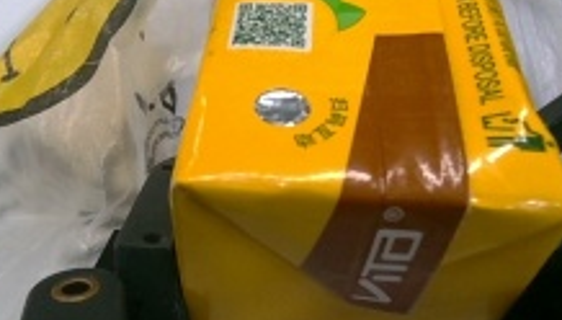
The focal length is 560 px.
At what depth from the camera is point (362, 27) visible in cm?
7.9

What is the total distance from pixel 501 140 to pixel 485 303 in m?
0.021

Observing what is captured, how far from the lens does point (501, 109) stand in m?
0.070

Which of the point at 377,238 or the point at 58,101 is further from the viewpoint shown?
the point at 58,101

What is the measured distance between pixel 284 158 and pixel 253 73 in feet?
0.048

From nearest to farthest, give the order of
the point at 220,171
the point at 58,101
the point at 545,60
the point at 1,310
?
the point at 220,171, the point at 1,310, the point at 58,101, the point at 545,60

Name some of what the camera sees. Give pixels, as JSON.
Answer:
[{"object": "brown band", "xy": [359, 200]}]

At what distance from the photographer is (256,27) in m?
0.078

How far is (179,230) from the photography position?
0.215ft

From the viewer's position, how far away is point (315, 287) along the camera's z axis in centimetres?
7.0

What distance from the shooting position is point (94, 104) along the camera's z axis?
176 millimetres

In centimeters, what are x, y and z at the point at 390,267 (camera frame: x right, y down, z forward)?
(1.3, 1.3, 6.7)

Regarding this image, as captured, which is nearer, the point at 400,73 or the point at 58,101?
the point at 400,73

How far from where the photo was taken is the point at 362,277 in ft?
0.225

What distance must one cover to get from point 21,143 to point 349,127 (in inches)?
5.74

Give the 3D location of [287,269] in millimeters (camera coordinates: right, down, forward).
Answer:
(1, 14, 68)

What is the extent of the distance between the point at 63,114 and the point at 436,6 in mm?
129

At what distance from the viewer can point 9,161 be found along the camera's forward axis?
7.20 inches
